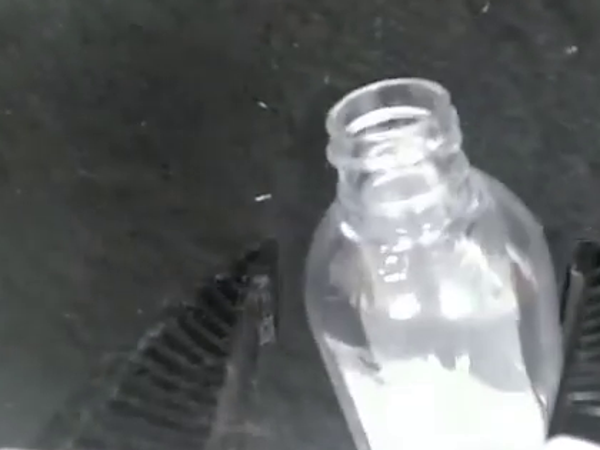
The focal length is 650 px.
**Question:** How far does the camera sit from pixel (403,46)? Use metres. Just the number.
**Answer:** 0.107

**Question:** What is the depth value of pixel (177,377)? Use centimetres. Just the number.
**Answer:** 9.8

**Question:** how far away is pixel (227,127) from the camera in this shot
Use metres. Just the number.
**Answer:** 0.121

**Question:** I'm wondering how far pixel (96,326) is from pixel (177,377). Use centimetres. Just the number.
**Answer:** 6.7

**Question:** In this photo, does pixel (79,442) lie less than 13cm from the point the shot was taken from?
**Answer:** Yes.

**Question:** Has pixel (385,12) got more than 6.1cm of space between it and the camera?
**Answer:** Yes.

